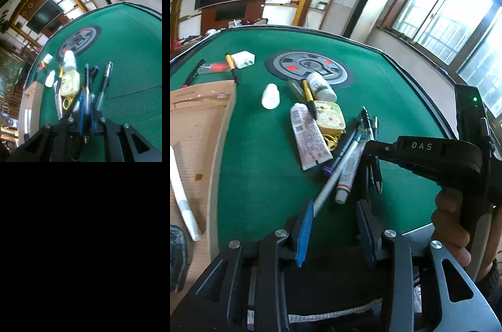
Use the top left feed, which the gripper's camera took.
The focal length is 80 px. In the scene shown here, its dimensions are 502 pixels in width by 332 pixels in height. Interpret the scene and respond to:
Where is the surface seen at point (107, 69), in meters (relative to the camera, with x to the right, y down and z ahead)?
(0.052, -0.022, 0.145)

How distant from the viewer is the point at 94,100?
0.14 m

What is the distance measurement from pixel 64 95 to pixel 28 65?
6.344ft

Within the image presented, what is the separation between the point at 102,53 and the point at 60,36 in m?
0.44

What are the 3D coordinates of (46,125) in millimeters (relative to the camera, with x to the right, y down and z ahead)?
(-38, 46, 66)

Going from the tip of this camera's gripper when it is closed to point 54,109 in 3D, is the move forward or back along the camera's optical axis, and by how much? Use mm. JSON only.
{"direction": "forward", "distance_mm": 72}

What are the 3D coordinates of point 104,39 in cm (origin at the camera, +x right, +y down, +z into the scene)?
(7.0, -13.0, 20.6)

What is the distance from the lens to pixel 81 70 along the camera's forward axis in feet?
0.66

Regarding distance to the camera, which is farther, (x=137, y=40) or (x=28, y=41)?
(x=28, y=41)

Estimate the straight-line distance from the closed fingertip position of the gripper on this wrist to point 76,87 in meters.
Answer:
0.05

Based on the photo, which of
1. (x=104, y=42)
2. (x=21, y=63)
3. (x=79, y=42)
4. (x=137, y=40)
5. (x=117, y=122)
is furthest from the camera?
(x=21, y=63)

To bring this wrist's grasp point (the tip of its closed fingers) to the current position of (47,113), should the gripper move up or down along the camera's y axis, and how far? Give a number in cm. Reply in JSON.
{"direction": "down", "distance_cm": 5.7}

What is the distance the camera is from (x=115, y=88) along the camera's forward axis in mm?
130

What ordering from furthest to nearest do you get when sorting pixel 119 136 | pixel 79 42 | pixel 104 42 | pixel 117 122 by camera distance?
pixel 79 42 → pixel 104 42 → pixel 117 122 → pixel 119 136

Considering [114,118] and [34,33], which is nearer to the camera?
[114,118]

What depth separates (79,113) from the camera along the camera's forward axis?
92mm

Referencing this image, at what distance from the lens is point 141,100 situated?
3.64 inches

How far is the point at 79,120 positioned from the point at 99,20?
41.6 cm

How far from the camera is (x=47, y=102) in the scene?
0.750ft

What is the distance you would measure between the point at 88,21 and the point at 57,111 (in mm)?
484

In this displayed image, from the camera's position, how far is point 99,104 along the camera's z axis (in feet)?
0.42

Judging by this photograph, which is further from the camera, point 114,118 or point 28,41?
point 28,41

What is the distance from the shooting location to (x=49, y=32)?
82.12 inches

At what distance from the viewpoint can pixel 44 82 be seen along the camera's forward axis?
0.30 m

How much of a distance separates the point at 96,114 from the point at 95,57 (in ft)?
0.48

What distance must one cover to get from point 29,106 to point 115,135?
395mm

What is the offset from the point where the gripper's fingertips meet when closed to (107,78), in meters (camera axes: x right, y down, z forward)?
(0.039, -0.048, 0.011)
